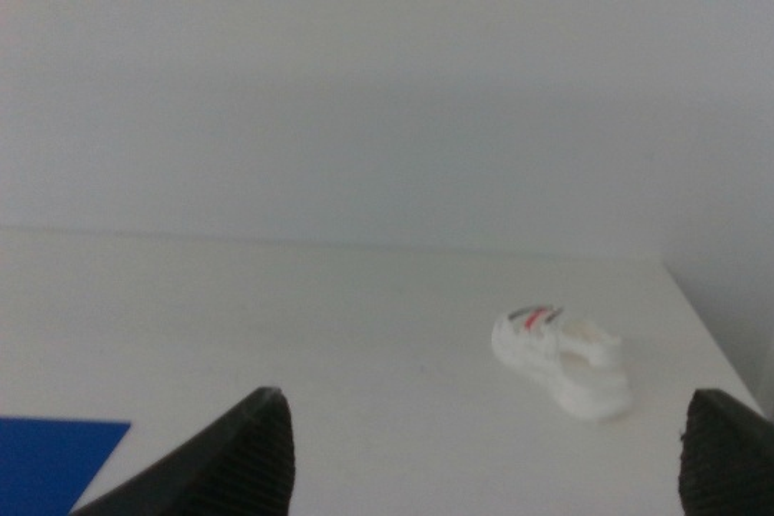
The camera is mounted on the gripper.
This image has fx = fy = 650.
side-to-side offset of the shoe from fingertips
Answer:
Right 6.5 cm.
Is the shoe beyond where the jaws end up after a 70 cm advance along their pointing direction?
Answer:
No.
